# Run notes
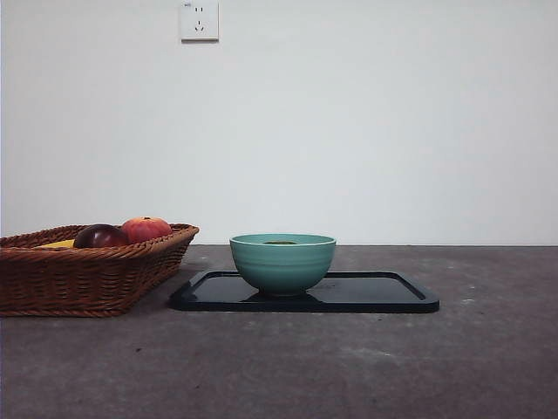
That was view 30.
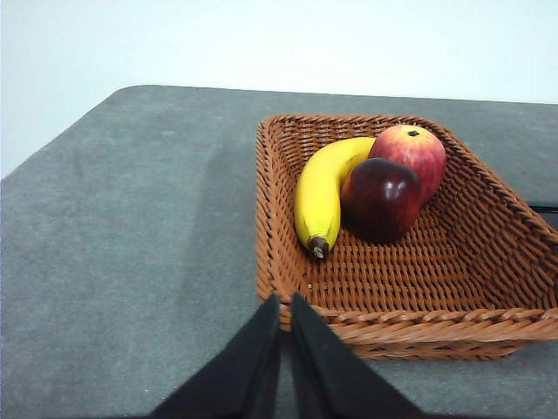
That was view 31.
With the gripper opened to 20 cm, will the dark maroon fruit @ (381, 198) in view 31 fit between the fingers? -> Yes.
